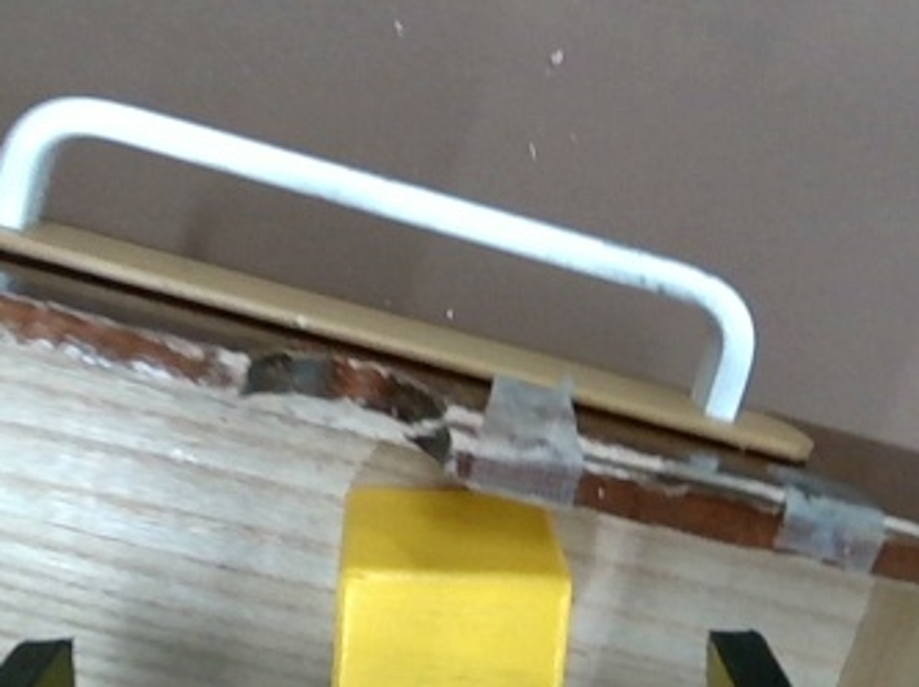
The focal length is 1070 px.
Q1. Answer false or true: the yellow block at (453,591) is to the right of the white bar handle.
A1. true

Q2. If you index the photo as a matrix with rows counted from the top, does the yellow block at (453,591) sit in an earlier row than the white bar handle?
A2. no

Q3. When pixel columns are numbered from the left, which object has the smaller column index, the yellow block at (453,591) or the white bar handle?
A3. the white bar handle

